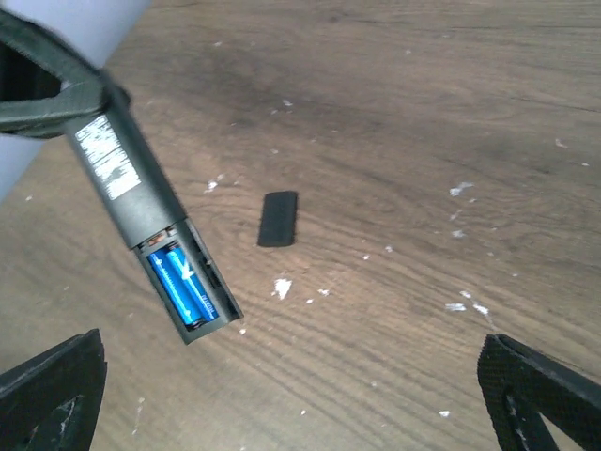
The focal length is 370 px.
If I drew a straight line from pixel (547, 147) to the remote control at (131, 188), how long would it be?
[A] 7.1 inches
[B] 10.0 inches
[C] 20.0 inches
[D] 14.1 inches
D
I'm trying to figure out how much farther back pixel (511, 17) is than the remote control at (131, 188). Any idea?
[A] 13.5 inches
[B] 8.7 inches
B
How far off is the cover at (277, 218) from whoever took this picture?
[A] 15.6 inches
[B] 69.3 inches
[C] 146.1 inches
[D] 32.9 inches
A
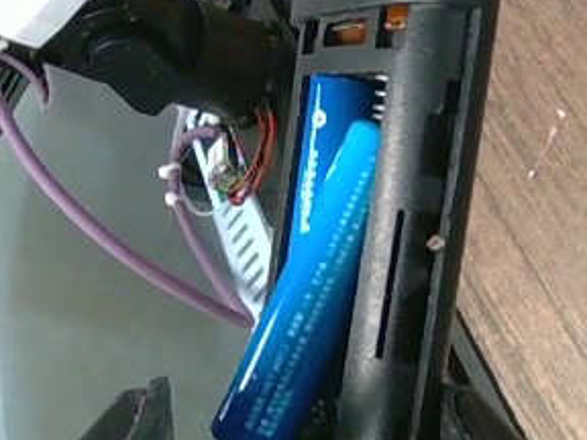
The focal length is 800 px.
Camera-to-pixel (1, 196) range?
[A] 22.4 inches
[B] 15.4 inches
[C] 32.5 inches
C
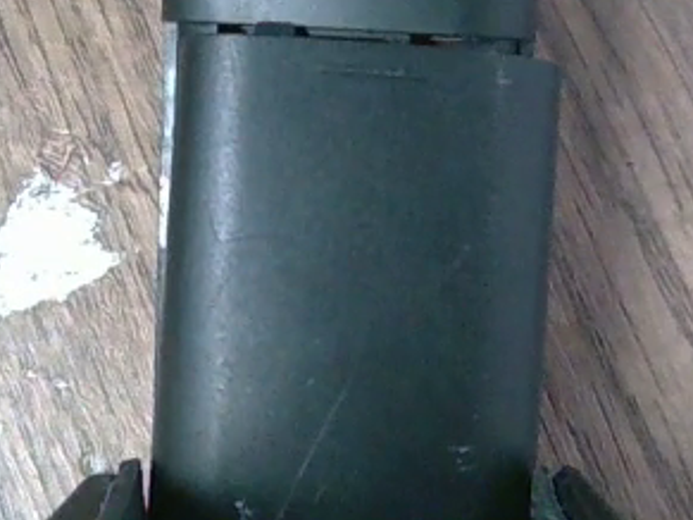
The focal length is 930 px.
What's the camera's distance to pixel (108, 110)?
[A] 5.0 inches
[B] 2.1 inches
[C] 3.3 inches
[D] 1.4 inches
A
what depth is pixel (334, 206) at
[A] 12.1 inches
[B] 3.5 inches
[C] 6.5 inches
B
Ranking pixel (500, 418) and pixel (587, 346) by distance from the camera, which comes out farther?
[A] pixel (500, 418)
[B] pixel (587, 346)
B
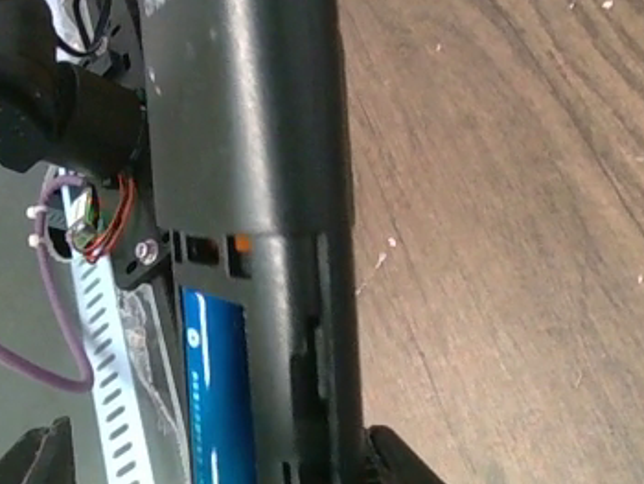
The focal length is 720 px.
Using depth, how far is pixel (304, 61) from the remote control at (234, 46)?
0.3 inches
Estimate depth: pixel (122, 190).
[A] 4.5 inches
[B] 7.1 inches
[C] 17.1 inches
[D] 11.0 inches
C
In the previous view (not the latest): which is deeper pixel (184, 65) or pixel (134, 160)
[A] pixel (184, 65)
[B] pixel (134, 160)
B
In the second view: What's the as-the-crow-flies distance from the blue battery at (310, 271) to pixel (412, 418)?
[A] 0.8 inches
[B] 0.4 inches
A
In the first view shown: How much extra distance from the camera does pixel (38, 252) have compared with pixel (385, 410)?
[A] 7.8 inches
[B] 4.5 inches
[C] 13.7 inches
A
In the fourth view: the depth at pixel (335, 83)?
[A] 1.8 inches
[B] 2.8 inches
B
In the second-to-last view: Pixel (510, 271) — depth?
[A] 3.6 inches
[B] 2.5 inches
A
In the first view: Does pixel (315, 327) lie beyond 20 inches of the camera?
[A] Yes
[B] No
B
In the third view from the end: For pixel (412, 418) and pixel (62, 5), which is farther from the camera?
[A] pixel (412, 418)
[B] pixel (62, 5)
B
